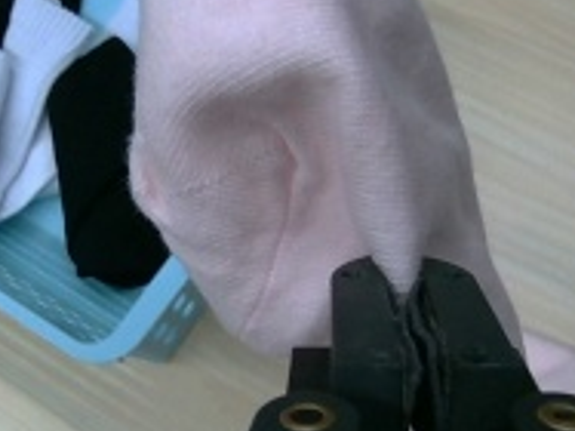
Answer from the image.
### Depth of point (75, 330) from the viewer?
roughly 260 millimeters

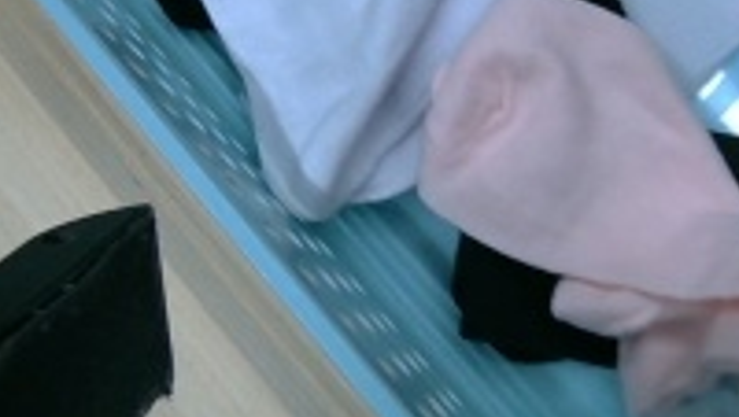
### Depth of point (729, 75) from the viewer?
roughly 257 millimeters

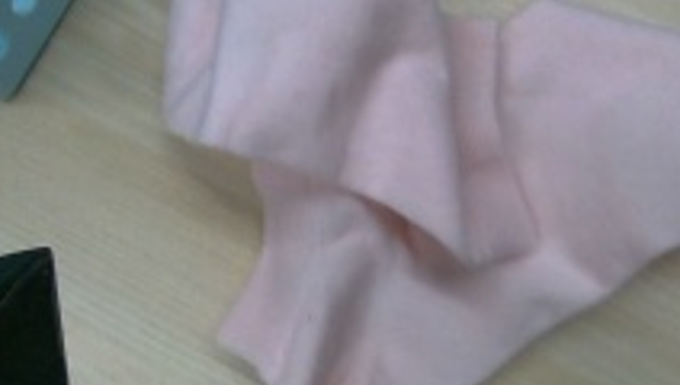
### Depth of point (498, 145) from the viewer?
roughly 196 millimeters

